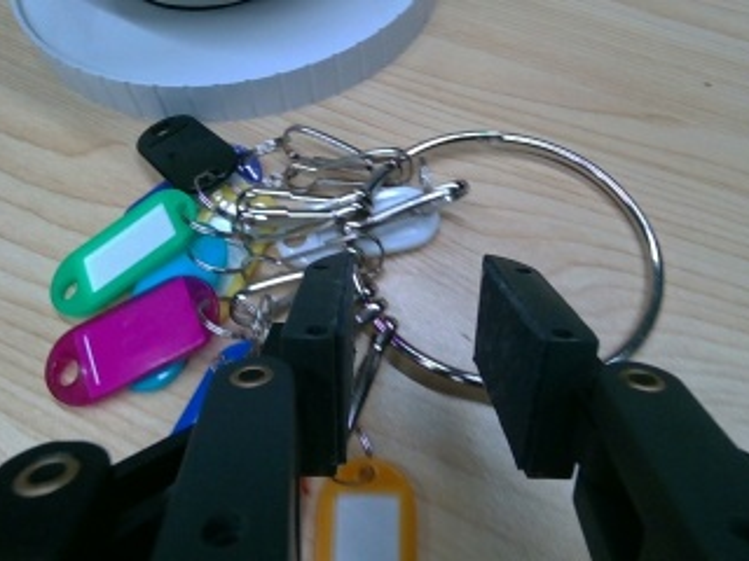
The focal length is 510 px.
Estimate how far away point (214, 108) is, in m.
0.17
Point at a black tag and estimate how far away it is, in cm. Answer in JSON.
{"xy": [181, 148], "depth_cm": 15.8}
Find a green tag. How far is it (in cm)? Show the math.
Location: (148, 237)
Opposite edges: (53, 305), (193, 203)
Span in pixels = √((193 - 53)² + (305 - 203)²) = 173 px
True span ≈ 4.8 cm
Depth = focal length × true span / span in pixels = 510 × 4.8 / 173 = 14.2 cm
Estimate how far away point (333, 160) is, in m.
0.16
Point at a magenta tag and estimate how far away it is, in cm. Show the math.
Location: (150, 330)
Opposite edges: (48, 382), (215, 298)
Span in pixels = √((215 - 48)² + (382 - 298)²) = 187 px
True span ≈ 4.7 cm
Depth = focal length × true span / span in pixels = 510 × 4.7 / 187 = 12.8 cm
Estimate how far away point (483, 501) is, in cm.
11.6
